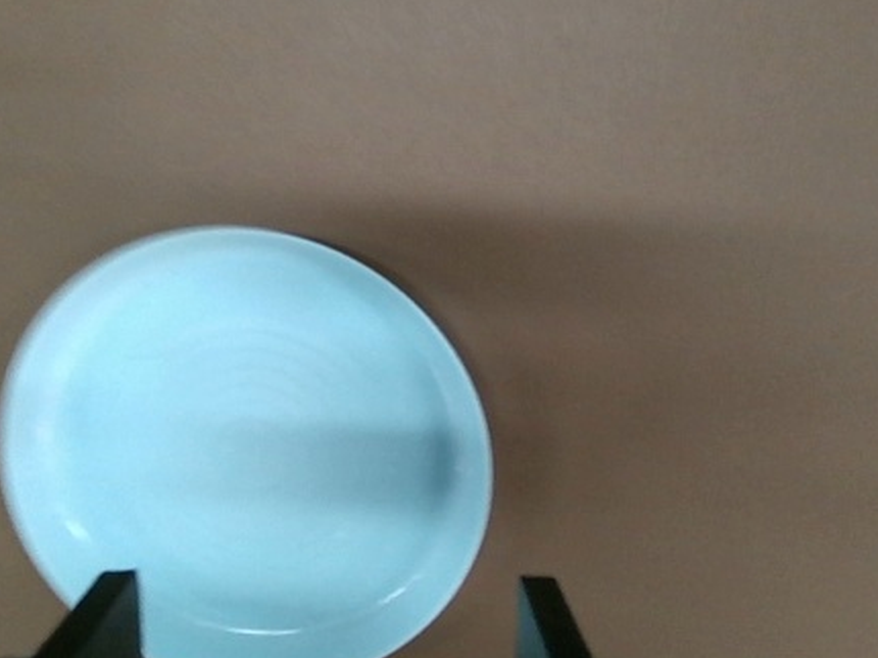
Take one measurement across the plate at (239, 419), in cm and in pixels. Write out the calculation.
Real span ≈ 19.1 cm
Edges: (41, 313), (452, 598)
Span in the image = √((452 - 41)² + (598 - 313)²) = 500 px
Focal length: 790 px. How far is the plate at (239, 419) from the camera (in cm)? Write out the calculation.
Depth = focal length · real span / span in the image = 790 · 19.1 / 500 = 30.2 cm
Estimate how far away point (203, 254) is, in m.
0.292
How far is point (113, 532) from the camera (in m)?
0.323
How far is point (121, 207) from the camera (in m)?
0.296
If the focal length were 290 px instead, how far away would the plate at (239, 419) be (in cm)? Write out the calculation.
Depth = focal length · real span / span in the image = 290 · 19.1 / 500 = 11.1 cm
